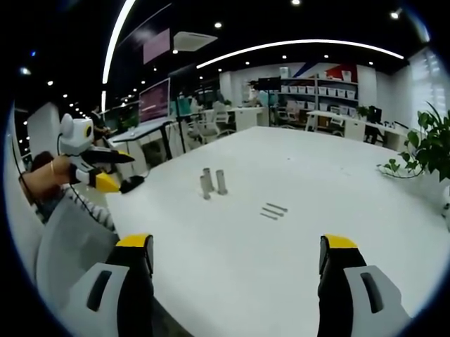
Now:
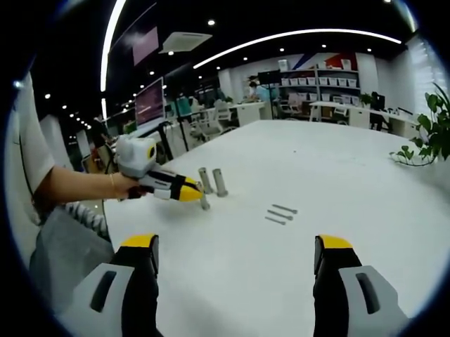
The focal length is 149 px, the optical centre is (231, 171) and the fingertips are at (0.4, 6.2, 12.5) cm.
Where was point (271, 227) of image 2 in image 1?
[265, 223]
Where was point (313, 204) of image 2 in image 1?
[302, 205]
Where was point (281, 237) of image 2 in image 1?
[274, 232]
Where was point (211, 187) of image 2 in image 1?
[213, 186]
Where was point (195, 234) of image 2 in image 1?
[196, 226]
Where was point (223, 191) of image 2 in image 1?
[224, 190]
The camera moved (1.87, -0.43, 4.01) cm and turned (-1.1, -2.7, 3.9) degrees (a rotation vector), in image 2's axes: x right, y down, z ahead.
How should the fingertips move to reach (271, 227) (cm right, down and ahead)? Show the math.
Same point in image 1: (265, 223)
Lens distortion: small
Corrected for the turn = (265, 223) rotated by (1.1, 2.7, -3.9) degrees = (276, 218)
Disparity in y = 218 - 227 = -9 px, too small to triangulate
Depth ≈ 23.9 cm
Right of the camera ≈ 6.8 cm
Down from the camera ≈ 9.7 cm
From the fingertips = (right, down, depth) - fingertips = (6.8, 9.7, 23.9) - (0.4, 6.2, 12.5) = (6.4, 3.5, 11.4) cm
Is that point where the fingertips would close? no
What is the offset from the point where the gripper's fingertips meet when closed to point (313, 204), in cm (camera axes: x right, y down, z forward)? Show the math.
Same point in image 1: (302, 205)
Lens distortion: too large to triangulate
Depth ≈ 26.2 cm
Right of the camera ≈ 16.3 cm
Down from the camera ≈ 6.6 cm
From the fingertips = (right, down, depth) - fingertips = (16.3, 6.6, 26.2) - (0.4, 6.2, 12.5) = (15.9, 0.4, 13.7) cm
Is that point where the fingertips would close? no
